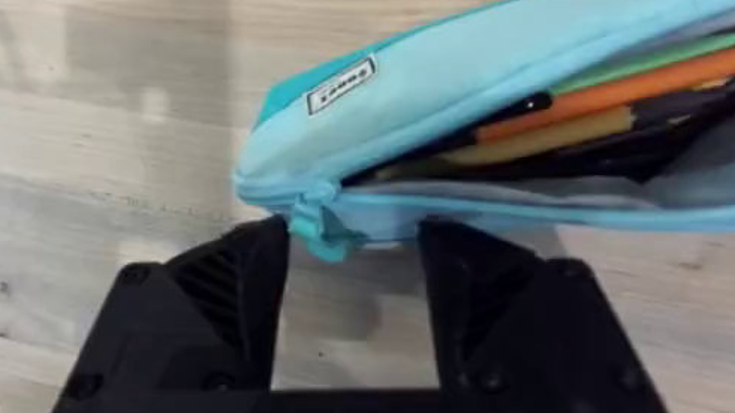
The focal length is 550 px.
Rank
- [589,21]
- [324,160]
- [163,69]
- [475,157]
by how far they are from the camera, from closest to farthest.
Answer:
[589,21] → [324,160] → [475,157] → [163,69]

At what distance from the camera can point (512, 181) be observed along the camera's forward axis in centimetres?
22.1

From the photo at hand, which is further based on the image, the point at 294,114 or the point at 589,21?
the point at 294,114

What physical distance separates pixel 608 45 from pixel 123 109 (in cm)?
23.3

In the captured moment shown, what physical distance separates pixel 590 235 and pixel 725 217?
86 mm

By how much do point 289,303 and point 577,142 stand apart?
155 millimetres

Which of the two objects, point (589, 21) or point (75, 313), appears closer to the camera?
point (589, 21)

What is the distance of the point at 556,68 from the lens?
16.2 cm

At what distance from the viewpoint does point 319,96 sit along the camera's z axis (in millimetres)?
224

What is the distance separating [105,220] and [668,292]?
0.280 metres

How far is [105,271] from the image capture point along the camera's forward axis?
0.959ft

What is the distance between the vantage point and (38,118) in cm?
29.0

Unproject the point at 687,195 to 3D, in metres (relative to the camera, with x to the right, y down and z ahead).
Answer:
(0.113, -0.004, 0.197)

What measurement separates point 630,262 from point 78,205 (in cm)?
27.9

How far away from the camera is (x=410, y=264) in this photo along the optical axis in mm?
268

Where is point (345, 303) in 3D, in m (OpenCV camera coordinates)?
(-0.011, 0.048, 0.275)

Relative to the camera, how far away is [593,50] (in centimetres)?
16.1

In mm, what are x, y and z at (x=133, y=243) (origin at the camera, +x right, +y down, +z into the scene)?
(-124, 20, 288)

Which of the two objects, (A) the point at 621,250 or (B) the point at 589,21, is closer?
(B) the point at 589,21

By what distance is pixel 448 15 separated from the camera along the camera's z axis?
25.6 cm

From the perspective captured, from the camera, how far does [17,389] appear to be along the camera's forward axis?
12.02 inches

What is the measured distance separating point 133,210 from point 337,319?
12.2 centimetres

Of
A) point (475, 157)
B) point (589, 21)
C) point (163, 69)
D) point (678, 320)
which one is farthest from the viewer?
point (163, 69)
